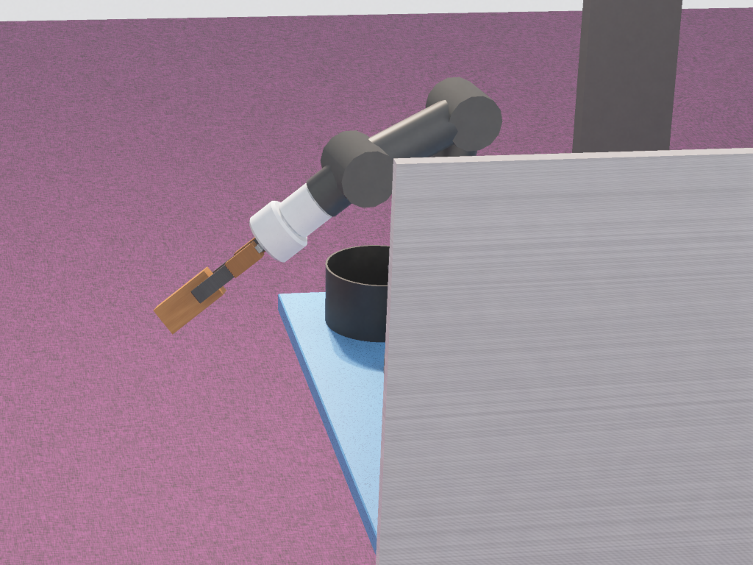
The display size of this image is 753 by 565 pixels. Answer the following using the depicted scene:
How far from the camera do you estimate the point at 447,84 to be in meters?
3.584

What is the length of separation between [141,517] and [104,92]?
108.13 inches

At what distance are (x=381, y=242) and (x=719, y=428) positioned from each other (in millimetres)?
3335

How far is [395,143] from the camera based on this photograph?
11.404ft

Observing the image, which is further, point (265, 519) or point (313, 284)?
point (313, 284)

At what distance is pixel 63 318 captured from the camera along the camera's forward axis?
5968 mm

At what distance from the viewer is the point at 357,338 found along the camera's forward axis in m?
3.836

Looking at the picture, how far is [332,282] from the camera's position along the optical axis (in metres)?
3.836

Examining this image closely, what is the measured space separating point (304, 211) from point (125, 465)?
6.270 feet

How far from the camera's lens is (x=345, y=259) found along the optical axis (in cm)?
393.4

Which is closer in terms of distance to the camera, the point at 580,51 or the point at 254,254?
the point at 254,254

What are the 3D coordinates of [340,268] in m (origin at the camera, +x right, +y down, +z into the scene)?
(-0.056, -0.022, 3.932)

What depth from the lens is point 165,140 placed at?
717.5cm

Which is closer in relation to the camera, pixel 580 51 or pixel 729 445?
pixel 729 445

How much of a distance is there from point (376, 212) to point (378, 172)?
3268mm

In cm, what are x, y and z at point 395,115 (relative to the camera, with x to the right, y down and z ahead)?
(5.6, -50.3, 746.9)

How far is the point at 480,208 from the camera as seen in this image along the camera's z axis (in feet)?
9.927

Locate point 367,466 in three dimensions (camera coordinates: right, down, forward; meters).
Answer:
(-0.013, 0.254, 3.441)

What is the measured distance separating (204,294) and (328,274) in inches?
14.92

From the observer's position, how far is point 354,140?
3.458 metres

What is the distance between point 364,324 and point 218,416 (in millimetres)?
1724

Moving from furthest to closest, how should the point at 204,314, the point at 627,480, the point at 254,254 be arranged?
1. the point at 204,314
2. the point at 254,254
3. the point at 627,480

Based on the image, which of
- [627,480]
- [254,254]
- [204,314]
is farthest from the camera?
[204,314]
